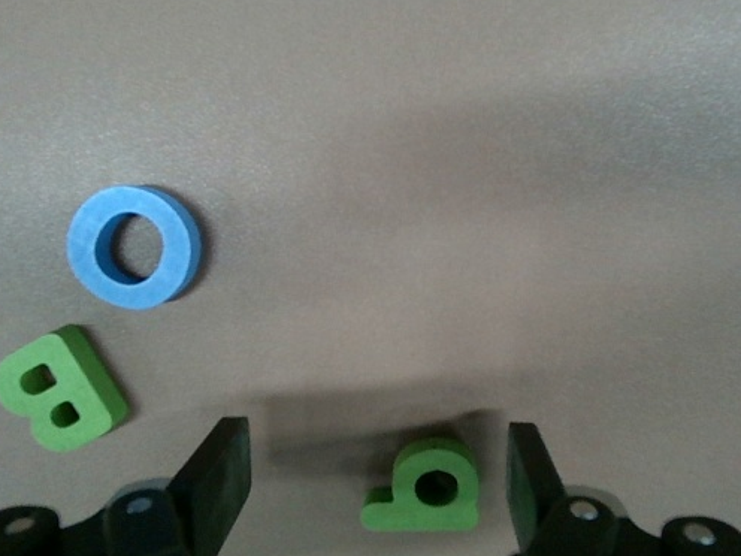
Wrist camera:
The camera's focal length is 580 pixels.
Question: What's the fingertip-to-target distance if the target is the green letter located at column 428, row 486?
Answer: About 0.016 metres from the green letter located at column 428, row 486.

